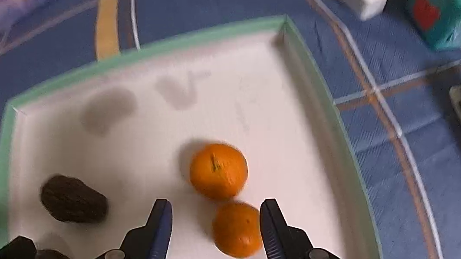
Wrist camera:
> Across, is the orange seen at (218, 173) bigger than 20 mm?
Yes.
> distance the orange seen at (218, 173) and the wrinkled dark fruit seen at (68, 199)
In mm, please. Use a full sentence.
The distance separating the orange seen at (218, 173) and the wrinkled dark fruit seen at (68, 199) is roughly 113 mm.
> what depth is the orange seen at (218, 173) at
In mm, please. Use a full sentence.
The orange seen at (218, 173) is at a depth of 164 mm.
> Need the farther of the white tray and the wrinkled dark fruit seen at (68, 199) from the camera. Use a full sentence.
From the camera's viewpoint, the farther of the white tray and the wrinkled dark fruit seen at (68, 199) is the white tray.
